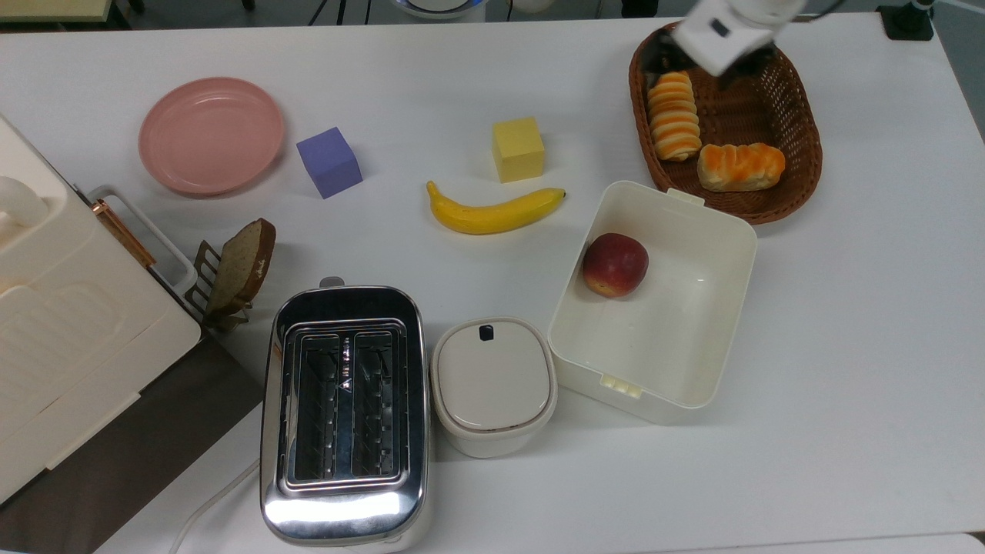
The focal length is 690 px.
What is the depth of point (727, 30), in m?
0.684
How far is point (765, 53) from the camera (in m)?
0.800
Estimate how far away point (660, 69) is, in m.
0.839
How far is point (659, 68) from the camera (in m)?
0.840
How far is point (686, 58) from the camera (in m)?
0.811
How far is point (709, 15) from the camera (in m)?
0.687
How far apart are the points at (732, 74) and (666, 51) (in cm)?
10.1
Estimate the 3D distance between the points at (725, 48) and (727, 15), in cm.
3.1
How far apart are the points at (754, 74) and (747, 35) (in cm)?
17.5
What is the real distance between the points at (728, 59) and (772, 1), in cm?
6.5
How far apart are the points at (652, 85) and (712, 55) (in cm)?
19.7
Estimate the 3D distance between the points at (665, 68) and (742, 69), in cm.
10.1
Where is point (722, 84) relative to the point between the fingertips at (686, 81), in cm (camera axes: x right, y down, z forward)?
4.4, 0.6, -1.0
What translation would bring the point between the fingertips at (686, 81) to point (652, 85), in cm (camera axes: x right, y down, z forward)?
-4.8, 0.8, -1.1
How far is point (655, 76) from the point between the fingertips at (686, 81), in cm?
5.5
